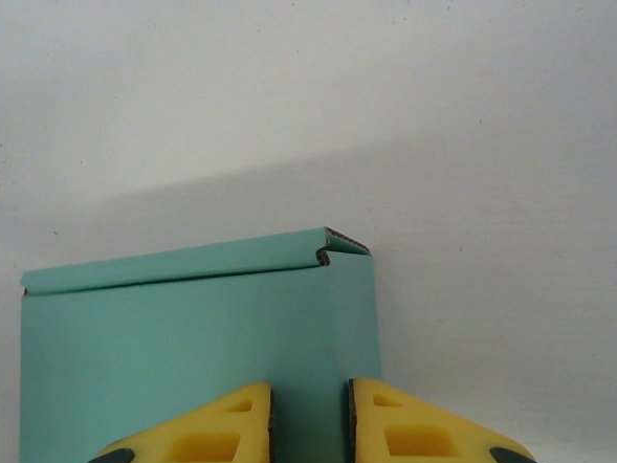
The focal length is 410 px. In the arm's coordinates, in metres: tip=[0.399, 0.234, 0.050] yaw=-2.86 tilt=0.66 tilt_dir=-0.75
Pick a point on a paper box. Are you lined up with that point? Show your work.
Paper box: pixel (197, 356)
Spot straight below the gripper: (313, 406)
Error right in the image ≈ -0.025 m
Error up in the image ≈ 0.011 m
Image right, in the arm's axes = (cos(yaw), sin(yaw)) = (cos(-2.86), sin(-2.86)) = (-0.961, -0.278)
Image up, in the arm's axes = (-sin(yaw), cos(yaw)) = (0.278, -0.961)
Move = error right * image right + error up * image up = -0.025 * (-0.961, -0.278) + 0.011 * (0.278, -0.961) = (0.027, -0.004) m
Target = tip + move = (0.399, 0.234) + (0.027, -0.004) = (0.426, 0.230) m
Distance to move = sqrt(0.027^2 + (-0.004)^2) = 0.027 m
Lined up (within 0.02 m)? 0.027 >= 0.02, so no
